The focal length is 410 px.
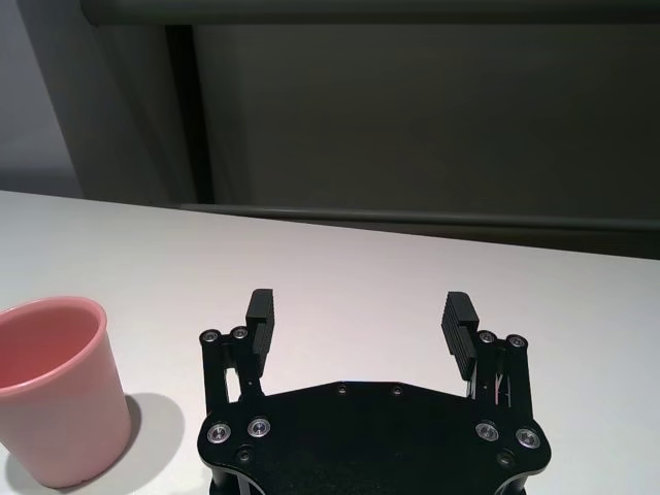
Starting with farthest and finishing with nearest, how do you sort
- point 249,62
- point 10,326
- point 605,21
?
point 249,62 > point 605,21 > point 10,326

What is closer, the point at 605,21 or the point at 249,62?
the point at 605,21

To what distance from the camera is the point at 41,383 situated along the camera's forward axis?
17.5 centimetres

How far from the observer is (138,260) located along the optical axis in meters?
0.414

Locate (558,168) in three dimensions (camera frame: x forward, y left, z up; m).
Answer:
(0.888, -0.497, 0.184)

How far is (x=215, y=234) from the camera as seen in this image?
0.459 m

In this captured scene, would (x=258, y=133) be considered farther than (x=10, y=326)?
Yes

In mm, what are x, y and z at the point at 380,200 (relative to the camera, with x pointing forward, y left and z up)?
(975, -114, 123)

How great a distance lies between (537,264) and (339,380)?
24.5 centimetres

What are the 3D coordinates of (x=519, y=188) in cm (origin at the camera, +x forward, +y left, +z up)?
(92.1, -42.5, 14.6)

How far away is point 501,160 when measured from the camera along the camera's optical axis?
2.924 ft

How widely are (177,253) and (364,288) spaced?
202 millimetres

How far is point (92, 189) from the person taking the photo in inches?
25.59

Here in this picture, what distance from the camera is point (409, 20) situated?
0.595 meters

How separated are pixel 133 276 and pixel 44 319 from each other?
6.70 inches

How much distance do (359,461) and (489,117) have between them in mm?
882

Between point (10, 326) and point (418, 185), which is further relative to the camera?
point (418, 185)

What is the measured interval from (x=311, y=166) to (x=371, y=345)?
70.0 cm

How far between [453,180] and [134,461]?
2.785ft

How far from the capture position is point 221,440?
0.103 meters

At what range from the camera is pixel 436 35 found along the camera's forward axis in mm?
780

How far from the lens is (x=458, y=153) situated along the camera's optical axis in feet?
2.934

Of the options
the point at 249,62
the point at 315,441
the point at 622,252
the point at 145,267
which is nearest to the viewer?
the point at 315,441
